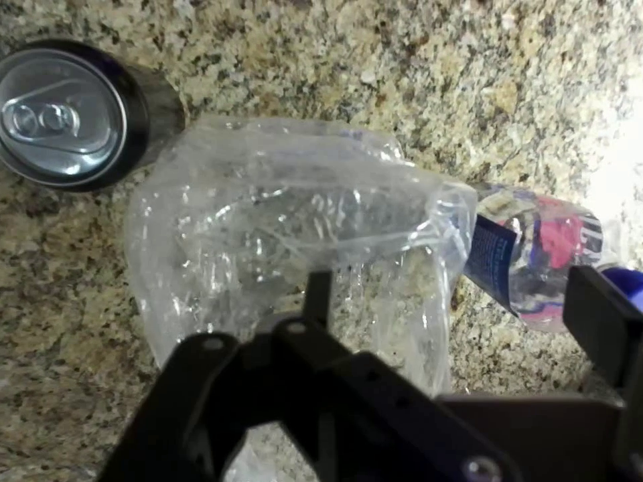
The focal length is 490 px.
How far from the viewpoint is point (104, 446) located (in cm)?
31.5

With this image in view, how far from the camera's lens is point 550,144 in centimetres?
35.8

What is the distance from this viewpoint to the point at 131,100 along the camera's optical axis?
0.21 meters

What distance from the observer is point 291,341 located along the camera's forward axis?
114 millimetres

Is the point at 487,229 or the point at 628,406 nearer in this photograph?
the point at 628,406

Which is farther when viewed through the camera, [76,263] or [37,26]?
[76,263]

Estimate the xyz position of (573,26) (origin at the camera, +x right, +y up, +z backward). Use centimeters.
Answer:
(18.0, 15.4, -33.8)

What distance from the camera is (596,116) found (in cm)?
35.6

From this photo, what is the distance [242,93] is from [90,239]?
141 mm

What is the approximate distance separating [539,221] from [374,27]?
17.3 cm

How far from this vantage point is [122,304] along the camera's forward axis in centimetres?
35.4

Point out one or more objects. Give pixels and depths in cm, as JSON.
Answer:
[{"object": "can", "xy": [58, 117], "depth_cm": 21.0}]

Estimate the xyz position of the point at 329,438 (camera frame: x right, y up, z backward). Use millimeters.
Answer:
(2, -40, -100)

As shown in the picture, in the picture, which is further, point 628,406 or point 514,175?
point 514,175

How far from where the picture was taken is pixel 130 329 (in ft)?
1.18

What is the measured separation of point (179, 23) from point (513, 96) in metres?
0.23

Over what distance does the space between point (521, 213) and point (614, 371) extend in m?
0.14

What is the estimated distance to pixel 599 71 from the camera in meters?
0.35
